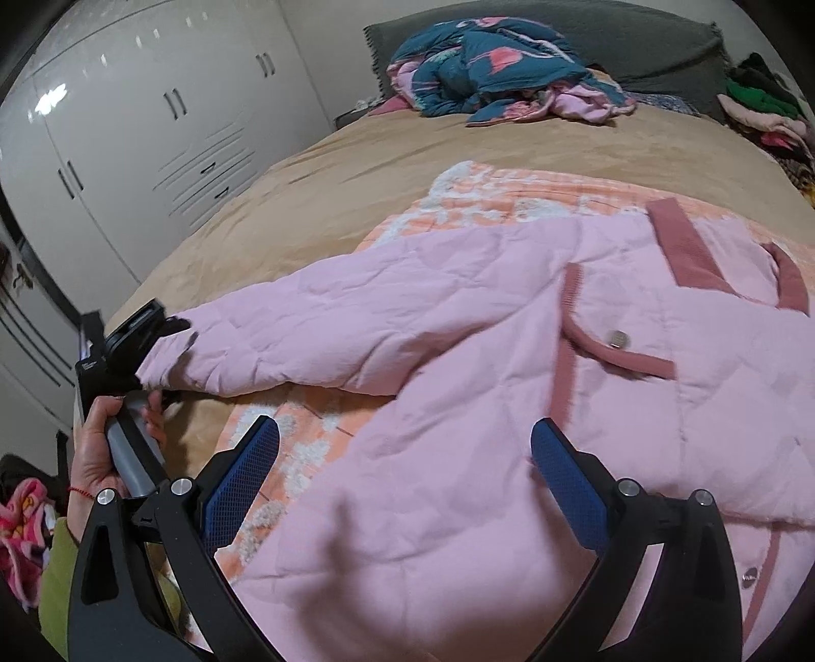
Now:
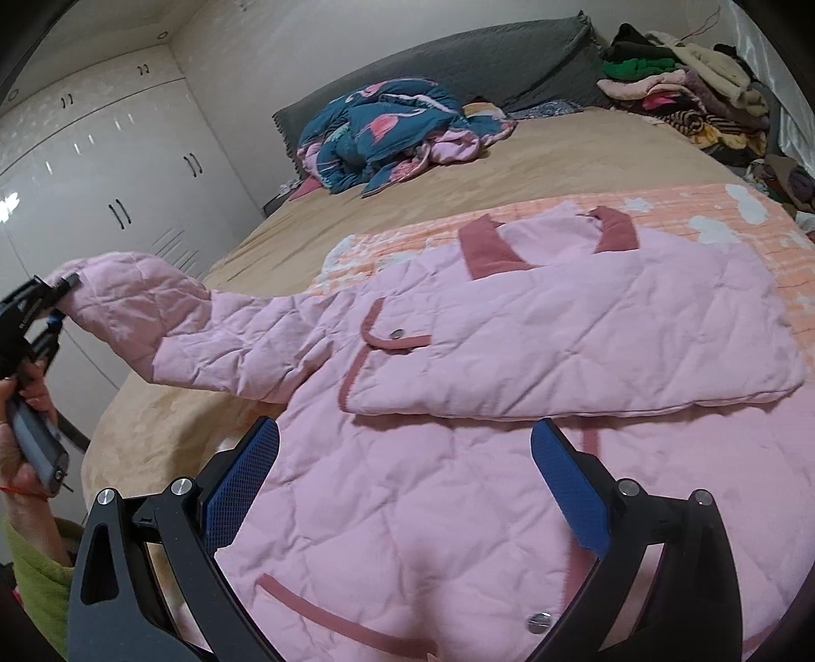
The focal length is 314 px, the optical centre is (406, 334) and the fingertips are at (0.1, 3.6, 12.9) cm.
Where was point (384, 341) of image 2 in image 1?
[599, 346]
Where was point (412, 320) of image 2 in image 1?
[633, 321]
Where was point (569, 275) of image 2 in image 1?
[793, 333]
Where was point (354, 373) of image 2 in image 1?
[561, 395]
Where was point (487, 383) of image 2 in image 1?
[751, 474]
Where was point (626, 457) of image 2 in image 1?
out of view
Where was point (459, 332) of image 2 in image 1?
[714, 375]
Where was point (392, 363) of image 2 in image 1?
[615, 393]
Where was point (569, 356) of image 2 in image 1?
[794, 447]
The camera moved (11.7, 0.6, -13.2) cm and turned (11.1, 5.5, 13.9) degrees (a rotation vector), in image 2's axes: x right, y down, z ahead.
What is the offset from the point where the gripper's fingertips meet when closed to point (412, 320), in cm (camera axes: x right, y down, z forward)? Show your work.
Match in image 1: (633, 321)
Lens distortion: too large to triangulate
Estimated depth ≈ 30.1 cm
Right of the camera = (x - centre x) * depth / focal length = (412 - 406) * 30.1 / 314 = 0.6 cm
Down from the camera = (y - centre y) * depth / focal length = (320 - 334) * 30.1 / 314 = -1.3 cm
From the fingertips = (right, down, depth) - fingertips = (0.6, -1.3, 30.1) - (0.1, 3.6, 12.9) = (0.5, -4.9, 17.2) cm
Between the fingers? no
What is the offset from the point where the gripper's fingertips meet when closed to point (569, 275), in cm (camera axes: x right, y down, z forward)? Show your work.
Match in image 1: (793, 333)
Lens distortion: too large to triangulate
Estimated depth ≈ 25.3 cm
Right of the camera ≈ 14.8 cm
Down from the camera ≈ -5.4 cm
From the fingertips = (right, down, depth) - fingertips = (14.8, -5.4, 25.3) - (0.1, 3.6, 12.9) = (14.7, -9.0, 12.4) cm
Between the fingers? no
